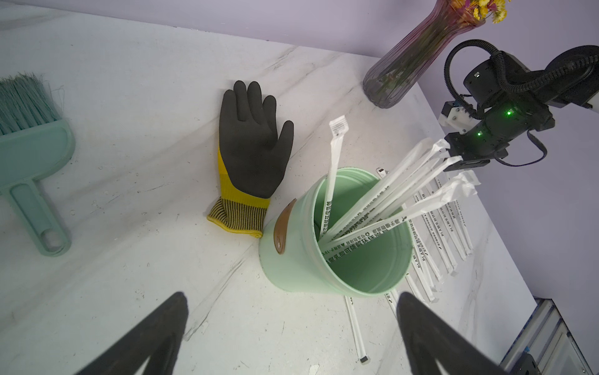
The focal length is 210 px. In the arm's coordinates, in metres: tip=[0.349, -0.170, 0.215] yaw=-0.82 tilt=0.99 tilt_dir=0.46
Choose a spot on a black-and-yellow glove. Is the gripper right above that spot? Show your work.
Black-and-yellow glove: pixel (254, 152)
Going straight down, the gripper lands at: (232, 299)
Error right in the picture ≈ 0.008 m
Error up in the picture ≈ 0.186 m
Picture right, in the arm's axes = (cos(yaw), sin(yaw)) = (cos(-0.82), sin(-0.82)) = (0.682, -0.731)
Picture up, in the arm's axes = (-sin(yaw), cos(yaw)) = (0.731, 0.682)
Move = error right × picture right + error up × picture up = 0.008 × (0.682, -0.731) + 0.186 × (0.731, 0.682) = (0.141, 0.121) m
Target = tip + move = (0.349, -0.170) + (0.141, 0.121) = (0.490, -0.049) m
Distance to move = √(0.141² + 0.121²) = 0.186 m
Lined up (within 0.02 m)? 0.186 ≥ 0.02, so no
